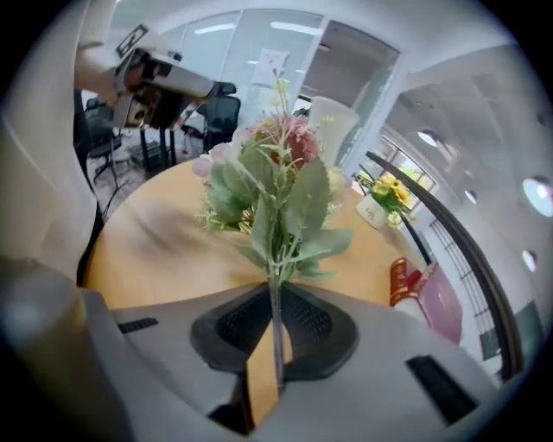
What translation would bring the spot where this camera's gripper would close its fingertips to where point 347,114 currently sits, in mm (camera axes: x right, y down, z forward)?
(102, -195, 25)

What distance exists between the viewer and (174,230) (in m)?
0.20

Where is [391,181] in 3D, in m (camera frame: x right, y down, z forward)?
(0.381, -0.129, 0.335)

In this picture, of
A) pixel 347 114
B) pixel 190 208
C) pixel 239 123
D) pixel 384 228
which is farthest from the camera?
pixel 239 123

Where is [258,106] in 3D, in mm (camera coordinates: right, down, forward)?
(-216, -1417, 1300)

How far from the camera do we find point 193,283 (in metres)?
0.16

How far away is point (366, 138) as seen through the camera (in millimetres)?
1149

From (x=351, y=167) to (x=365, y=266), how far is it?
1.55 metres

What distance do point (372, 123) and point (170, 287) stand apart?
1893mm

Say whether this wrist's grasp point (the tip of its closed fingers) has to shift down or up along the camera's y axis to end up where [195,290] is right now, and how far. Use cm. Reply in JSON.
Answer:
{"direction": "down", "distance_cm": 4.4}

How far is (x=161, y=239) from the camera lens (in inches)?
7.07

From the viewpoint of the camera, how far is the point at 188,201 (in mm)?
253

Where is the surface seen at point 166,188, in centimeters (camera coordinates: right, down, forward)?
(-26.9, -7.9, 25.8)

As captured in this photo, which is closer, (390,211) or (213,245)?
(213,245)

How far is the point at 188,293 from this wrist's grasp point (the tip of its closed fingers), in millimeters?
127

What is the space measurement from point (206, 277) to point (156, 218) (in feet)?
0.53

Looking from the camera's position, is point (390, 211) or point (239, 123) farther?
point (239, 123)

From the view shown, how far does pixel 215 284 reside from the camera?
16.5 cm

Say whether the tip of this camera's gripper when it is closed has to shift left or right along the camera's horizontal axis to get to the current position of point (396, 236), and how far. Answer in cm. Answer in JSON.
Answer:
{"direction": "right", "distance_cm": 49.9}

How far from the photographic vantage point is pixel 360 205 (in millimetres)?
430

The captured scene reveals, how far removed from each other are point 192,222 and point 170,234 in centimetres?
4.5

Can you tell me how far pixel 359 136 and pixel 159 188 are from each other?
1.79m

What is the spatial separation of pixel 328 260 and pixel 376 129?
66.37 inches

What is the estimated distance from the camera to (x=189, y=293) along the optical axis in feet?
0.48

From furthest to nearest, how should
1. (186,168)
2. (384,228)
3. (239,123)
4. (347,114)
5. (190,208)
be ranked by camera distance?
(239,123) > (384,228) > (186,168) > (190,208) > (347,114)

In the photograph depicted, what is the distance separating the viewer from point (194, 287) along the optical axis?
15.2cm

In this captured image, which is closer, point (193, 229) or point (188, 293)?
point (188, 293)
